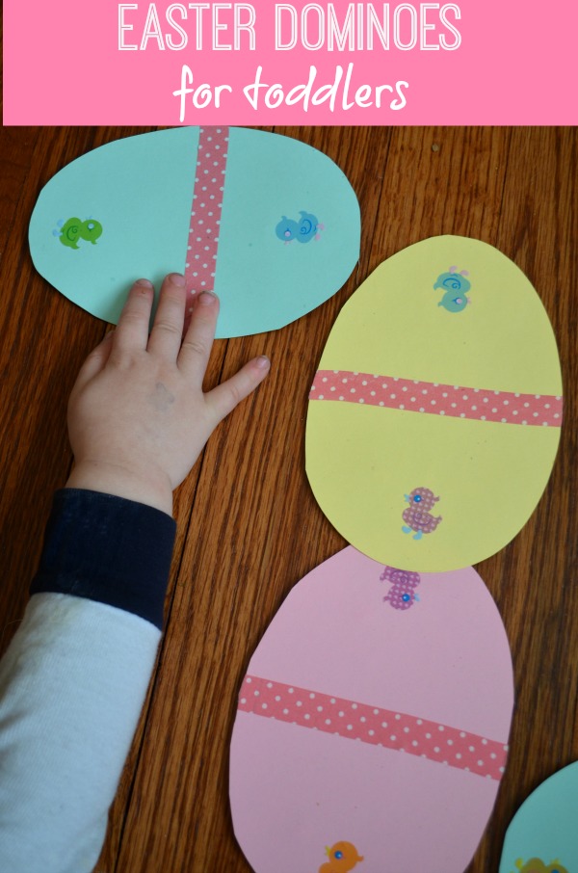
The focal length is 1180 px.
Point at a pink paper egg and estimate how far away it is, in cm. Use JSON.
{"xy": [372, 723], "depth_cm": 56.9}
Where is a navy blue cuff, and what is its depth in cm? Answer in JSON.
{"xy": [107, 552], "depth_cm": 54.2}
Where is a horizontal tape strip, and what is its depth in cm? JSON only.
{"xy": [373, 726], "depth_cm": 56.9}
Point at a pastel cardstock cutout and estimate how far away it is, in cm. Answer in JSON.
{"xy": [435, 410], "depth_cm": 60.0}
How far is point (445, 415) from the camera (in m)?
0.60
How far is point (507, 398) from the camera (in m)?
0.60
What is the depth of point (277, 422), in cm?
60.8
